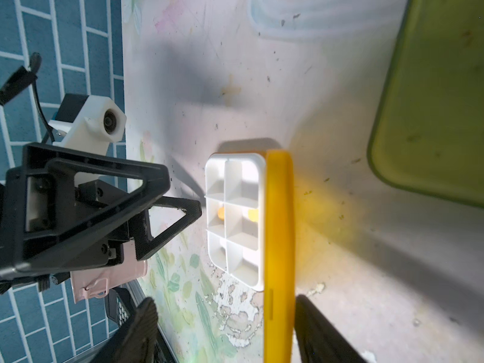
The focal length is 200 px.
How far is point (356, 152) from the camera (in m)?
0.103
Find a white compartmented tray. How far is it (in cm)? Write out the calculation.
Position in the image: (233, 171)
Edge pixels: (233, 277), (235, 153)
Size in the image = √((235 - 233)² + (277 - 153)²) = 124 px
Actual size ≈ 9.5 cm
Depth = focal length × actual size / size in the image = 200 × 9.5 / 124 = 15.3 cm
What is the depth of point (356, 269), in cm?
11.0
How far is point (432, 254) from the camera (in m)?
0.087
